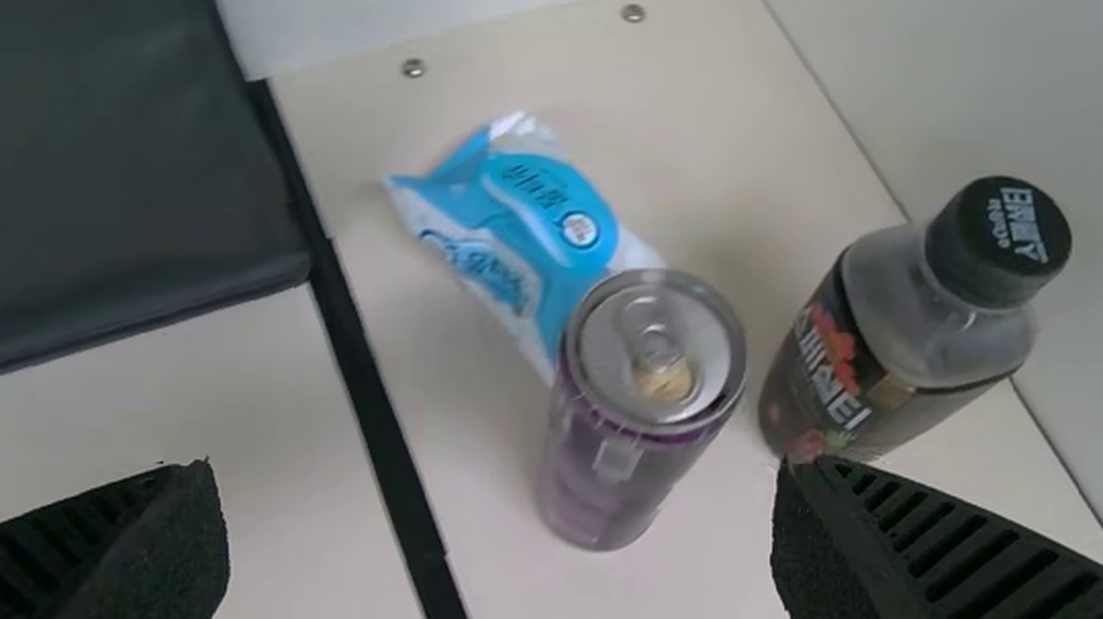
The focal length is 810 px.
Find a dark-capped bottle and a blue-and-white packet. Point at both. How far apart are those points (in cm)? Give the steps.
Dark-capped bottle: pixel (901, 331), depth ≈ 27.3 cm
Blue-and-white packet: pixel (525, 225), depth ≈ 34.9 cm
Offset in the image plane ≈ 14.2 cm
Depth offset = 34.9 - 27.3 = 7.6 cm
Total distance = √(offset in the image plane² + depth offset²) = √(14.2² + 7.6²) = 16.1 cm
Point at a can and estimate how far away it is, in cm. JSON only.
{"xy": [640, 411], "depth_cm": 23.2}
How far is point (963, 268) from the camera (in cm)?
25.2
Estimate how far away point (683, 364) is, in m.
0.237
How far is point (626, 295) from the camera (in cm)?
24.2
